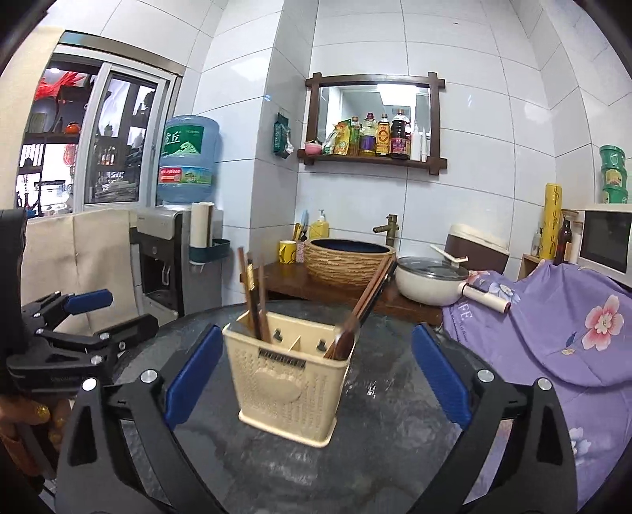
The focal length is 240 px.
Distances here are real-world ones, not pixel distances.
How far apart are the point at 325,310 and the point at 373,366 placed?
0.286m

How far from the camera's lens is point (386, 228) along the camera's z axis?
1083 millimetres

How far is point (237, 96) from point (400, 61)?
3.004 ft

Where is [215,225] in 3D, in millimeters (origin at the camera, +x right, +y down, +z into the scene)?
(-449, -134, 1022)

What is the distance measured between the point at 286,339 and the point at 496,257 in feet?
3.040

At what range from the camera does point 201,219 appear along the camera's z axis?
83.0cm

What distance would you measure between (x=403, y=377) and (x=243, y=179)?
37.11 inches

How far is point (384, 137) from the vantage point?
1.039 metres

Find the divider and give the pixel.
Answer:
(295, 345)

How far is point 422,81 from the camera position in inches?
36.88

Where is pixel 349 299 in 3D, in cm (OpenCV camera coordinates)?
(11.3, 15.0, 80.7)

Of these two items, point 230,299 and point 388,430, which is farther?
point 230,299

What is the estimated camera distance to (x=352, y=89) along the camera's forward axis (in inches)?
44.18

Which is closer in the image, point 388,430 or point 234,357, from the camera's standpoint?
point 234,357

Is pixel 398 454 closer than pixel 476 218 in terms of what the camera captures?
Yes

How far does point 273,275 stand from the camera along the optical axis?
1.010 meters

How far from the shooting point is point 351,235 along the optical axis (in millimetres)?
1267

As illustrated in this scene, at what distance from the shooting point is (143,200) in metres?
0.963
